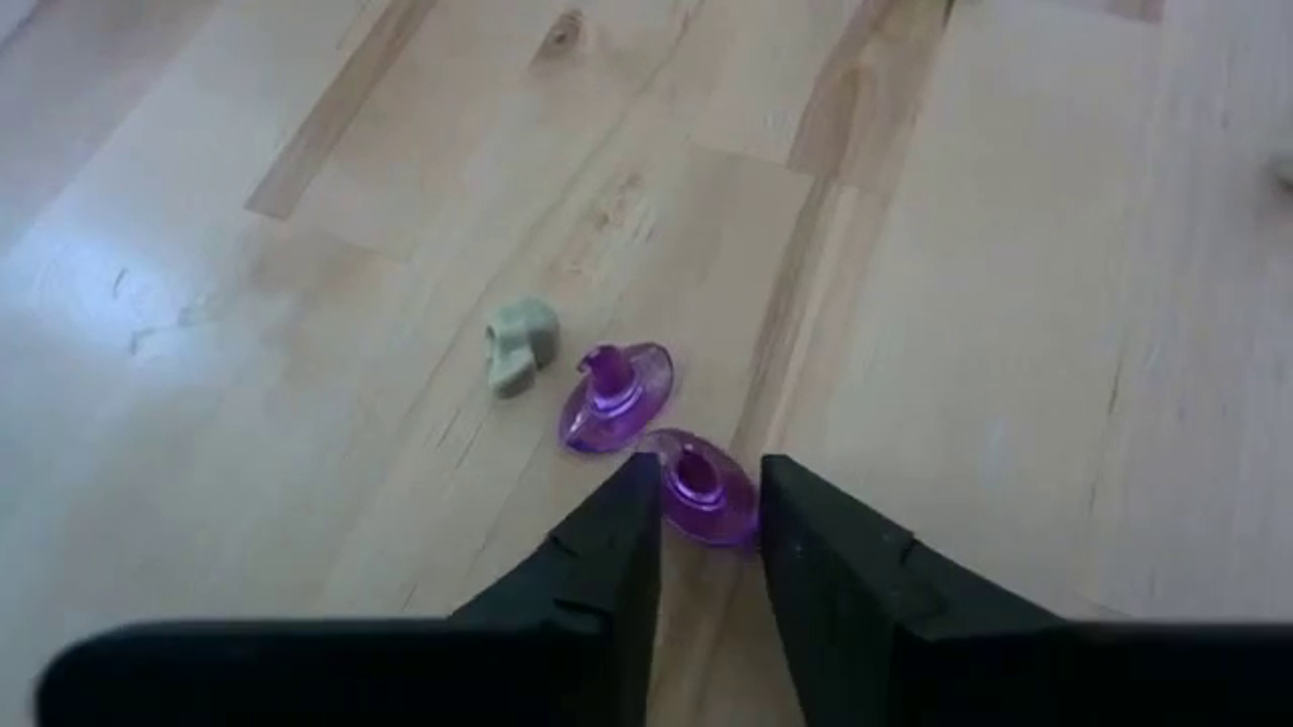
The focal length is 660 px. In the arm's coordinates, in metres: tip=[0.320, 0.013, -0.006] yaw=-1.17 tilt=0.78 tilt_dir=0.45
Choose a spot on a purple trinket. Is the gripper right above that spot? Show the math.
Purple trinket: at (706, 487)
Going straight down, the gripper lands at: (712, 484)
Error right in the image ≈ -0.001 m
Error up in the image ≈ -0.001 m
Image right, in the arm's axes = (cos(yaw), sin(yaw)) = (cos(-1.17), sin(-1.17)) = (0.390, -0.921)
Image up, in the arm's axes = (-sin(yaw), cos(yaw)) = (0.921, 0.390)
Move = error right × image right + error up × image up = -0.001 × (0.390, -0.921) + (-0.001) × (0.921, 0.390) = (-0.001, 0.001) m
Goal = tip + move = (0.320, 0.013) + (-0.001, 0.001) = (0.319, 0.014) m
Distance to move = √((-0.001)² + 0.001²) = 0.001 m
Lined up (within 0.02 m)? 0.001 < 0.02, so yes
